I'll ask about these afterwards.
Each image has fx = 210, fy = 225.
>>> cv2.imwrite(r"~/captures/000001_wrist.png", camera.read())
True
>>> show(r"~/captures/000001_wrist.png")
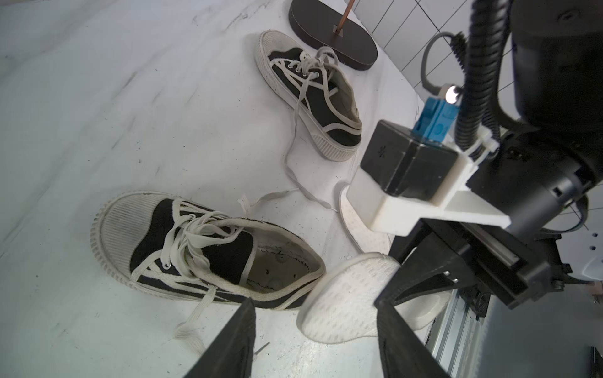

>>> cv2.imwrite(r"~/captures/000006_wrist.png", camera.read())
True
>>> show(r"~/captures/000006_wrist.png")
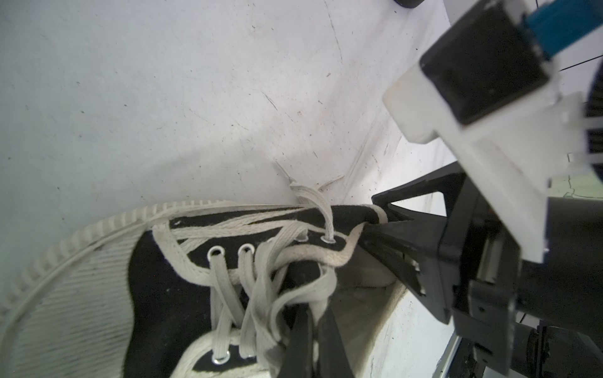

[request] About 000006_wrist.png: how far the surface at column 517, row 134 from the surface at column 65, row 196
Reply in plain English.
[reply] Roughly 8 inches in a straight line.
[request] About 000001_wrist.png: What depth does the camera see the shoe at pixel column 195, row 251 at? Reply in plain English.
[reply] The shoe at pixel column 195, row 251 sits about 7 inches away.
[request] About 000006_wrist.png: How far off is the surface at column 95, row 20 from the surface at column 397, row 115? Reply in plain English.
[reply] approx 7 inches
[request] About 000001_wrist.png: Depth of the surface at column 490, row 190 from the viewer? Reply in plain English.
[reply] Maybe 6 inches.
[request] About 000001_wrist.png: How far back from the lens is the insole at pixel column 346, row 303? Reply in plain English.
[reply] Somewhere near 6 inches.
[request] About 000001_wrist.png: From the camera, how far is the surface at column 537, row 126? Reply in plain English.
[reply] Somewhere near 5 inches.
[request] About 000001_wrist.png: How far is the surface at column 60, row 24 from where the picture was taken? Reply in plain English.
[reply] Depth: 10 inches.
